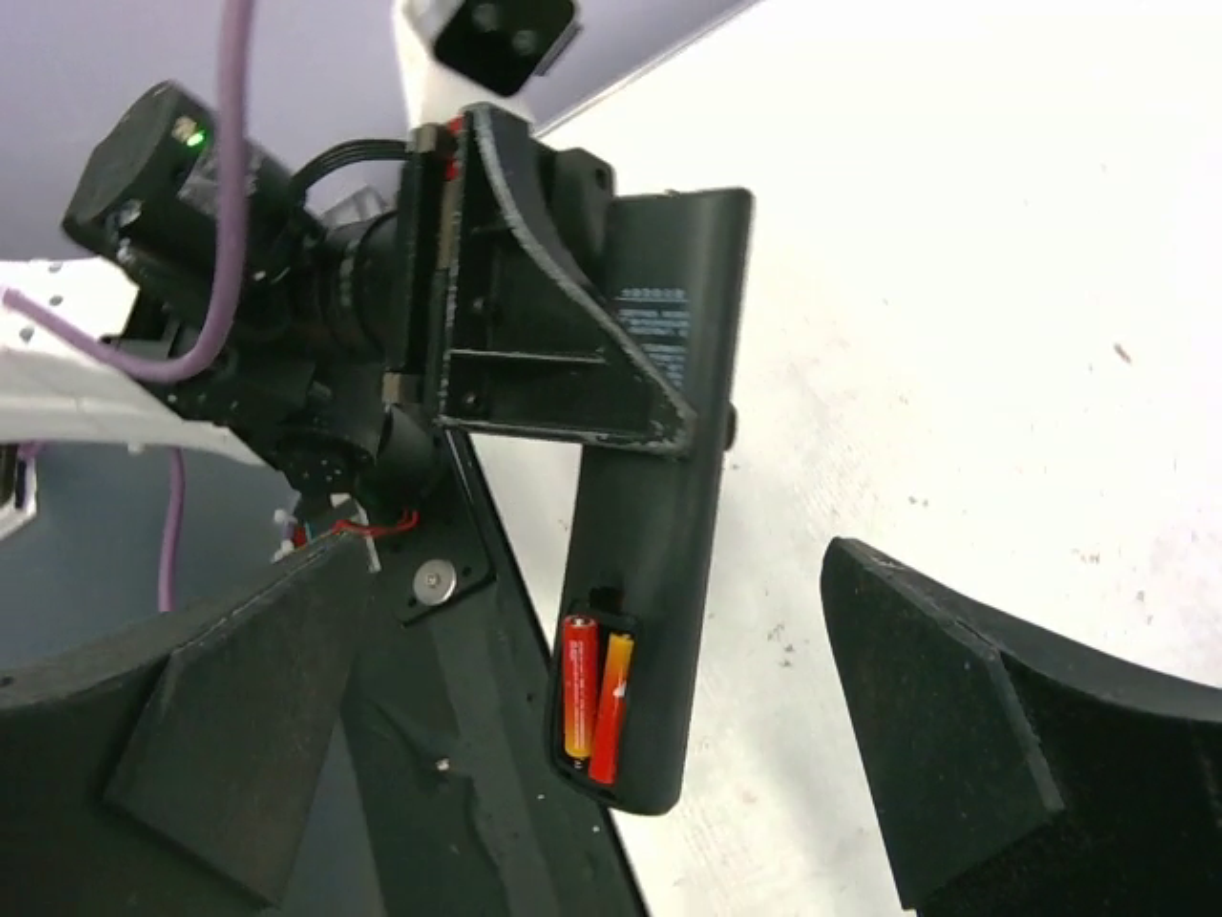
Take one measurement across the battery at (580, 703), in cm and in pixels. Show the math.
True span ≈ 4.3 cm
Opposite edges: (580, 616), (580, 761)
Apparent span = 761 - 616 = 145 px
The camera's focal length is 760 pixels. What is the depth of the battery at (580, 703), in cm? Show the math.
Distance from the camera = focal length × true span / apparent span = 760 × 4.3 / 145 = 22.5 cm
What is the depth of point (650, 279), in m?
0.218
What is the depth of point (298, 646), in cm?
11.5
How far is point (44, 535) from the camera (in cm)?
61.7
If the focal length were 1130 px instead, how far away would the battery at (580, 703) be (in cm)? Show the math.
Distance from the camera = focal length × true span / apparent span = 1130 × 4.3 / 145 = 33.5 cm
